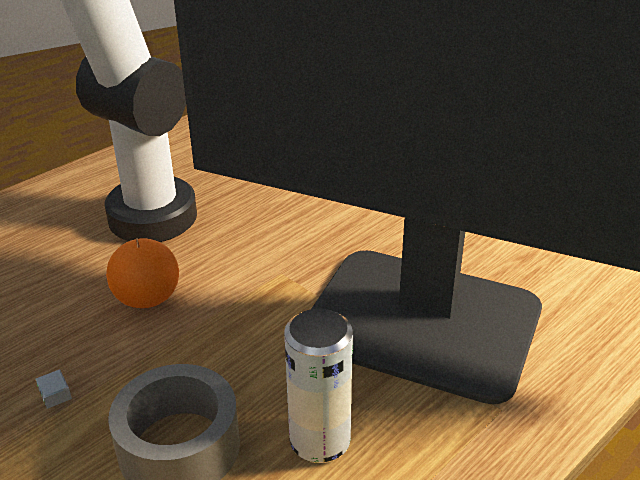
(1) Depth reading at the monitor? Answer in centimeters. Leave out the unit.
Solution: 69.5
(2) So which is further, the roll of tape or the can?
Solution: roll of tape
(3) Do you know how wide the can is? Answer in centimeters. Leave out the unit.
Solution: 5.1
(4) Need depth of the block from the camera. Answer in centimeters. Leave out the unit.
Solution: 72.3
